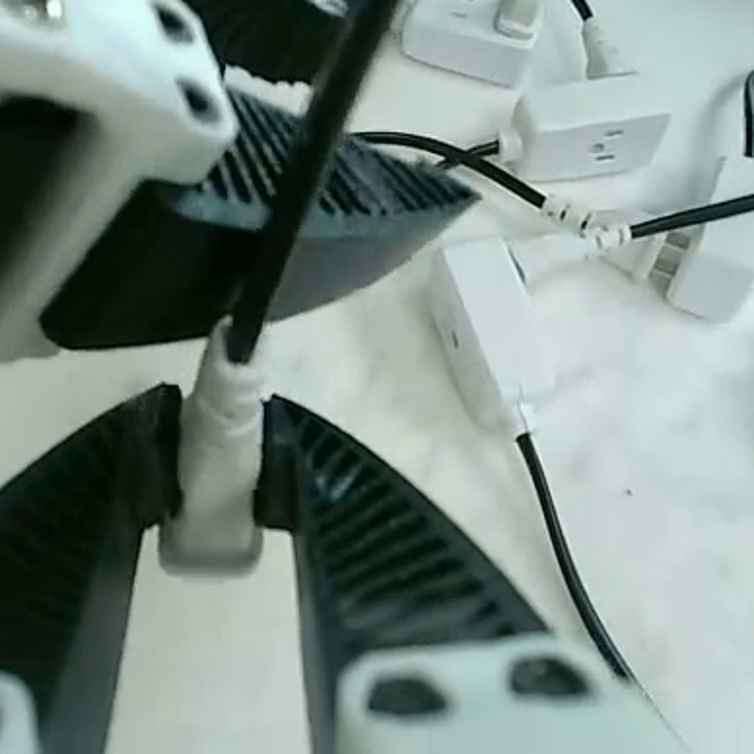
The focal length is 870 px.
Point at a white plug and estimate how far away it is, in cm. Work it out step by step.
Position in the image: (212, 506)
Edge pixels: (179, 445), (260, 448)
Span in pixels = sqrt((260 - 179)**2 + (448 - 445)**2) = 81 px
Real span ~ 1.1 cm
Distance = focal length * real span / span in pixels = 870 * 1.1 / 81 = 11.8 cm
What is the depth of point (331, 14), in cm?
13.1
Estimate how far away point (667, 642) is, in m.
0.22
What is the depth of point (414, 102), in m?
0.34
